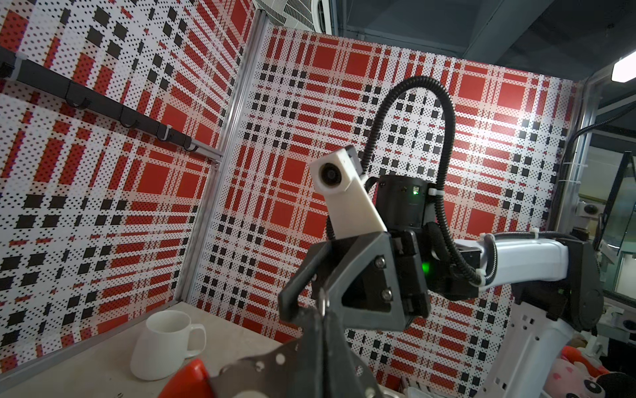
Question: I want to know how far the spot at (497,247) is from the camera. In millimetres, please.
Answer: approximately 296 mm

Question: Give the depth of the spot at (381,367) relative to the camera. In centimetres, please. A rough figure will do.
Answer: approximately 67 cm

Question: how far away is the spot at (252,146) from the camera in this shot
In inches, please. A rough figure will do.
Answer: approximately 30 in

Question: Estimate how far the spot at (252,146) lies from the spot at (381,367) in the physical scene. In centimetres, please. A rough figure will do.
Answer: approximately 77 cm

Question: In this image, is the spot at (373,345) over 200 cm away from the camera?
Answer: no

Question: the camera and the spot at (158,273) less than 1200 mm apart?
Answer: yes

